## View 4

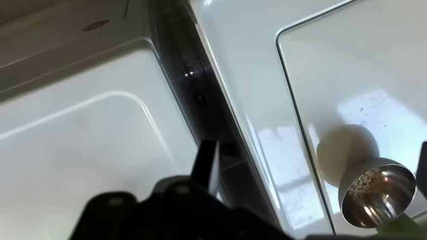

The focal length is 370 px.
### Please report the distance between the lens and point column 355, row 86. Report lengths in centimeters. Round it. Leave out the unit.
53

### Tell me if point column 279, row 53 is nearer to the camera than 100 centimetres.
Yes.

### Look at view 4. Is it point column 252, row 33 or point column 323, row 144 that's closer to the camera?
point column 252, row 33

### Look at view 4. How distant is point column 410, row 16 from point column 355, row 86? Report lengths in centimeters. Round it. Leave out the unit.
12

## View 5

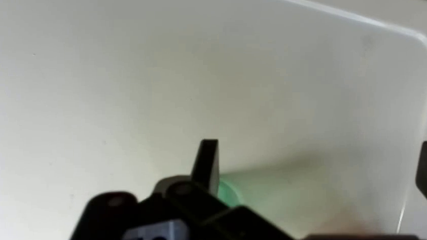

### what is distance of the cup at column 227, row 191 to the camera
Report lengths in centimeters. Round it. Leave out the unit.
36

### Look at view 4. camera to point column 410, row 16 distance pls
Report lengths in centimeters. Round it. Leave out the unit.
50

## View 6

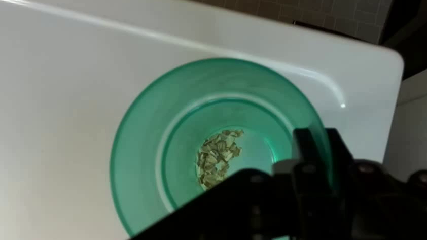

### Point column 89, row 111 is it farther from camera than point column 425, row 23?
No.

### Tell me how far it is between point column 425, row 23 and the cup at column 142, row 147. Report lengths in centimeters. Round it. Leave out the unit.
73

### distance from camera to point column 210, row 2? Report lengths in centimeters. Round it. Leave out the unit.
122

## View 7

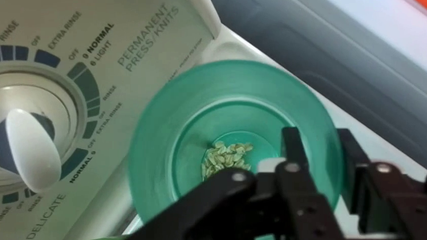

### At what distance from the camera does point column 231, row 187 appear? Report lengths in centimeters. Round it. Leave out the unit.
11

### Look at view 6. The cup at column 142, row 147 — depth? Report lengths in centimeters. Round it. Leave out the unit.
18

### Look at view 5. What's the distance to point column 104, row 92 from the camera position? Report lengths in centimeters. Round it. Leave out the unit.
36

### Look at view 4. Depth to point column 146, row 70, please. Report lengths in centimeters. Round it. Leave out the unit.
46

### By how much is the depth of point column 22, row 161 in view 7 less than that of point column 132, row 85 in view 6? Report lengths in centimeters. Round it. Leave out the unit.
14

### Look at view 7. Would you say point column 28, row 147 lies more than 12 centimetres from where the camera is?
Yes.

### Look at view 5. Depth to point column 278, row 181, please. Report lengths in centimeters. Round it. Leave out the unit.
37

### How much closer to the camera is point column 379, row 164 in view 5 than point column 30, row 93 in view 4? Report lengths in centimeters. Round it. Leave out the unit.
8

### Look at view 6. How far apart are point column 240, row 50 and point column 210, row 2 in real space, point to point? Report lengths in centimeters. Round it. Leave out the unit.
96

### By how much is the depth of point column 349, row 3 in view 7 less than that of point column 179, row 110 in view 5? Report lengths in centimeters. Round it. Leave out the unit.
6

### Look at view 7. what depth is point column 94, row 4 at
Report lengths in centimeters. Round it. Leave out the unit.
19

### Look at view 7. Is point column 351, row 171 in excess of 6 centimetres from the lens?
Yes.

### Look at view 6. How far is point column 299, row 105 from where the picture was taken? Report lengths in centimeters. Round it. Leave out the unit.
17

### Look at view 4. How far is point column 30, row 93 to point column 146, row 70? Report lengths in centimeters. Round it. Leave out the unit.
13

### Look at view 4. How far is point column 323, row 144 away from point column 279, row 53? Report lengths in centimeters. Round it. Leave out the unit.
17

